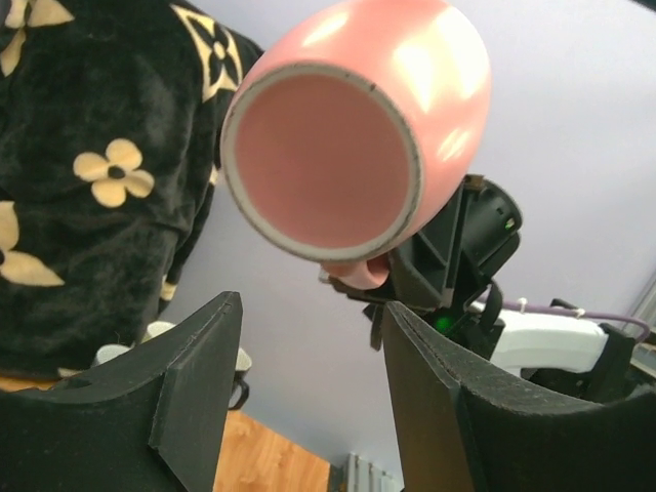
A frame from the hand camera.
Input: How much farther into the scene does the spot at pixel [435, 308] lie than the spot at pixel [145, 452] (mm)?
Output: 176
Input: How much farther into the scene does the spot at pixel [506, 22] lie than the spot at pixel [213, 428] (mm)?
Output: 651
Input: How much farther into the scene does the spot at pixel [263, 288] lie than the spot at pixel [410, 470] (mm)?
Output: 726
